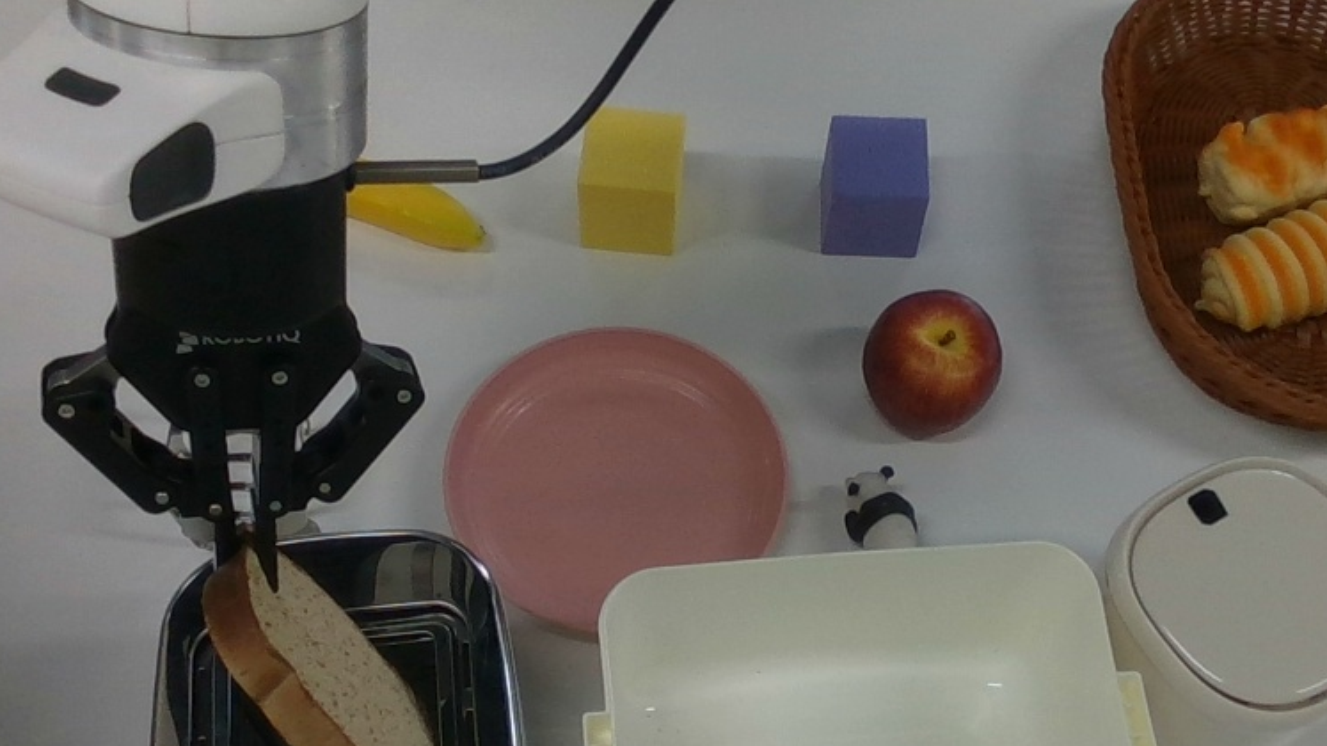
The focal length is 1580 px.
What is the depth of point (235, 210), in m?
0.49
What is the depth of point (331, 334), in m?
0.55
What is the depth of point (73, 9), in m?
0.46
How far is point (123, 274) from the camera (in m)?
0.51
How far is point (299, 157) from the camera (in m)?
0.47
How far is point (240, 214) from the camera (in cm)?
48.5
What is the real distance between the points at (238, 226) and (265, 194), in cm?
2.4
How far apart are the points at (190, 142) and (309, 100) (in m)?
0.04
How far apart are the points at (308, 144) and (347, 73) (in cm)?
2.5
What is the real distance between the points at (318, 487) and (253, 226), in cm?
12.2
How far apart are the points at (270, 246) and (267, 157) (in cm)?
3.6
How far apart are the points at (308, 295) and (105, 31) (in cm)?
10.1
